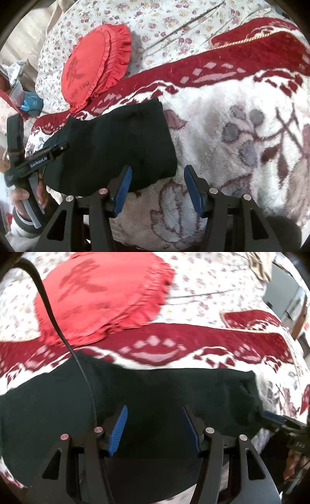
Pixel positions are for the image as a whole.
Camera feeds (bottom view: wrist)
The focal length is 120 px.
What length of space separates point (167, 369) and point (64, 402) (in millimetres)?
150

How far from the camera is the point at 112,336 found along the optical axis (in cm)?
22.1

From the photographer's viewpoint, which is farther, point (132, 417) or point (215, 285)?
point (215, 285)

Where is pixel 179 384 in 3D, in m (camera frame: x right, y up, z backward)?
(0.033, -0.010, -0.160)

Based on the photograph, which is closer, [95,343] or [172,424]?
[172,424]

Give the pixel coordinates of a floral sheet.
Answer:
(213, 280)

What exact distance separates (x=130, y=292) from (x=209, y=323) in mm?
299

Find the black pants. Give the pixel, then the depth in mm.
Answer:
[155,391], 148 mm

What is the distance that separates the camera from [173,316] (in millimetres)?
363

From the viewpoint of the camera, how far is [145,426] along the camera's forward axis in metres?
0.128

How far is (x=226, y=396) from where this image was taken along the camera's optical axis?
0.159m

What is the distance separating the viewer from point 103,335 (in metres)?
0.213

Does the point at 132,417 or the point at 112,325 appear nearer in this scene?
the point at 132,417

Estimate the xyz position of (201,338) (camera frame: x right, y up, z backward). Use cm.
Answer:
(10.8, 9.0, -25.2)

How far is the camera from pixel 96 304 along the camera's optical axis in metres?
0.194

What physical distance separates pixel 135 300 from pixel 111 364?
173 millimetres

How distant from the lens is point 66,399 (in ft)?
0.391

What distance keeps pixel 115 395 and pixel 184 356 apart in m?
0.137

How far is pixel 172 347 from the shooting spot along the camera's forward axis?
21.7 centimetres

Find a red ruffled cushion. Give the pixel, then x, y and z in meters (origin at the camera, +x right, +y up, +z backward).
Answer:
[104,294], at (-0.106, 0.177, -0.191)
